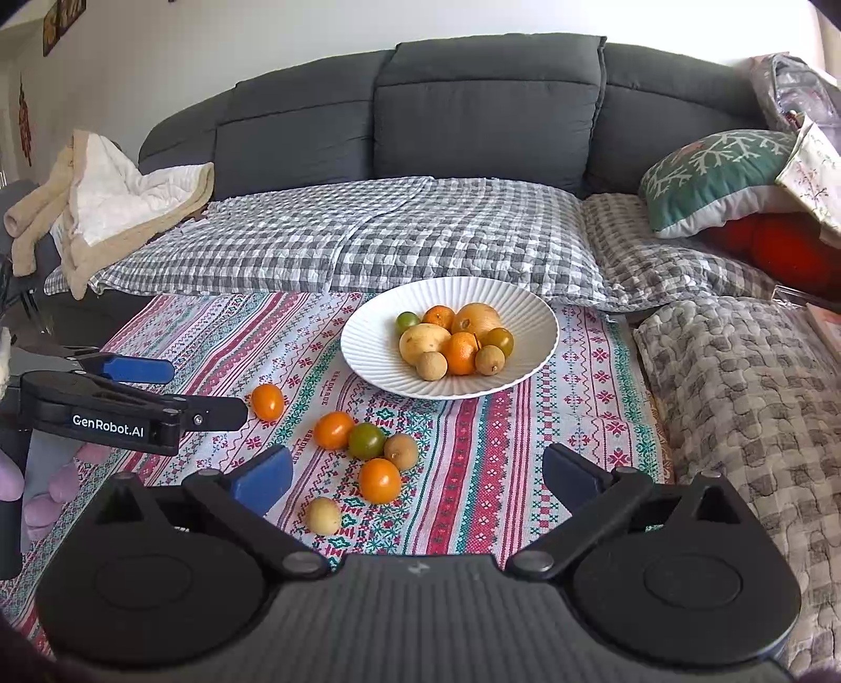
<question>To reach the white plate near (x=369, y=335), does the patterned cloth near (x=746, y=385) need to go left or right, judging by the image?</question>
<answer>Left.</answer>
<question>Which horizontal direction does the orange tomato near (x=331, y=432) take toward the patterned cloth near (x=746, y=385) in this image, right or left?</question>
<answer>Right.</answer>
<question>Would a 6.8 cm gap between the fingers be too small for the orange tomato near (x=331, y=432)? Return a boolean.</question>
<answer>False</answer>
<question>hey, quick one: if someone slid the white plate near (x=369, y=335) over to the patterned cloth near (x=746, y=385), would it be getting closer to the camera or farther from it?</question>
<answer>Closer.</answer>
